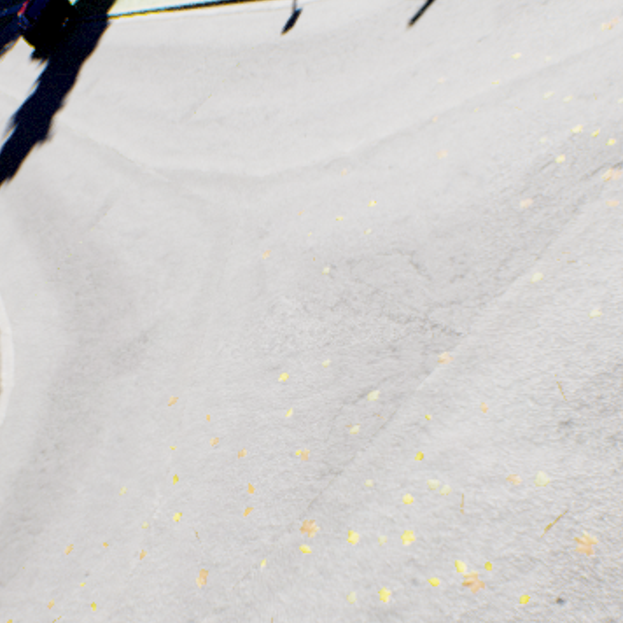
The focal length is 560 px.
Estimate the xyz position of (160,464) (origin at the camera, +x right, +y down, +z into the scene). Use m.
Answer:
(-1.64, 1.65, 5.73)

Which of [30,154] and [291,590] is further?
[30,154]

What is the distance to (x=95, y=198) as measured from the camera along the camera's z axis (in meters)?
11.4

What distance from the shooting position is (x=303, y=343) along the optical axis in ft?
18.7

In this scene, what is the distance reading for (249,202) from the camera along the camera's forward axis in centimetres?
787

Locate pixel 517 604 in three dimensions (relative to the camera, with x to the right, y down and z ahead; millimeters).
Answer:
(1224, 1790, 3447)

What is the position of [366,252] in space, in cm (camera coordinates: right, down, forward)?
(52, -58, 601)

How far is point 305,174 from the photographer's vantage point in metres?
7.51

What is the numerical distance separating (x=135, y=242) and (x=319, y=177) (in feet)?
11.7

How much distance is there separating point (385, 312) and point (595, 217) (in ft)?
5.85

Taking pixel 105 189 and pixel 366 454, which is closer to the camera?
pixel 366 454

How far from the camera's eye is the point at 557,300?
4.58 m

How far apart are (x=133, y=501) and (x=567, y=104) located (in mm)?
5741

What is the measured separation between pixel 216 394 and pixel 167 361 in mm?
1152

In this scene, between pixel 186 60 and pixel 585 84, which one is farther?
pixel 186 60

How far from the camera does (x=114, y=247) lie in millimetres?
9512

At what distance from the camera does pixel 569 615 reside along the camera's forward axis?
3300 millimetres

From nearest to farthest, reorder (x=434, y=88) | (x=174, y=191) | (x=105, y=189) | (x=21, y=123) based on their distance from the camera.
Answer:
(x=434, y=88), (x=174, y=191), (x=105, y=189), (x=21, y=123)

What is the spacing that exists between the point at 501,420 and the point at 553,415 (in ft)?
1.10

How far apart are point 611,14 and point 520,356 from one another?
385cm

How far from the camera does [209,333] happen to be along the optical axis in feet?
21.7

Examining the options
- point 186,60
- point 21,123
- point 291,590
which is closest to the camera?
point 291,590

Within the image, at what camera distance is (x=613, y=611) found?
3222 millimetres
